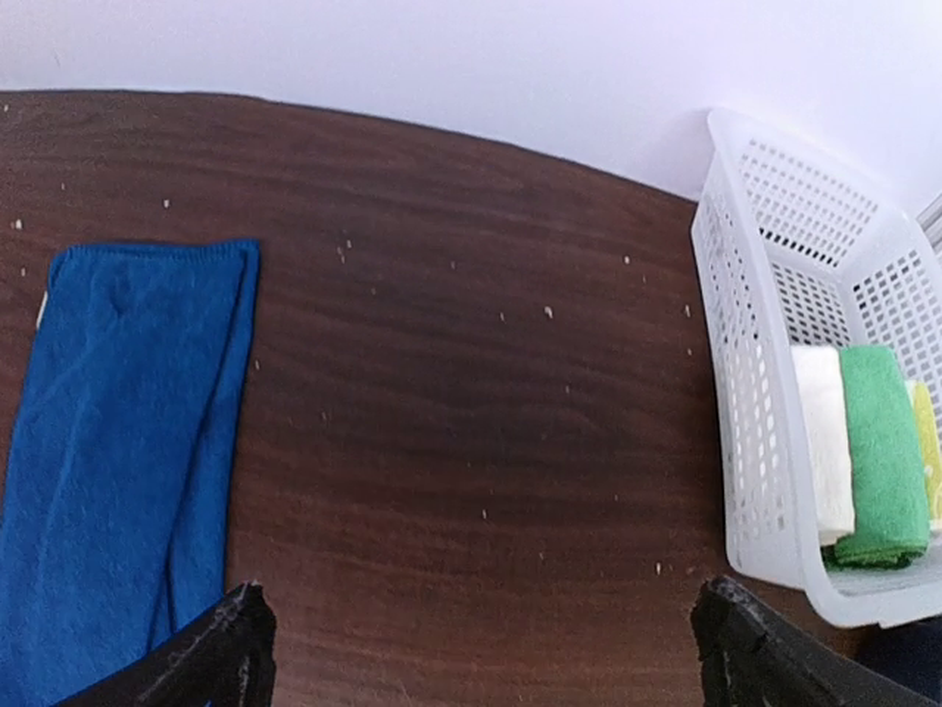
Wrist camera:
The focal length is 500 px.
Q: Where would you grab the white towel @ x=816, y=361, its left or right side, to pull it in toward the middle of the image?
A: left
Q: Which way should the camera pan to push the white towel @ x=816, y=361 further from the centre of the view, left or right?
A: left
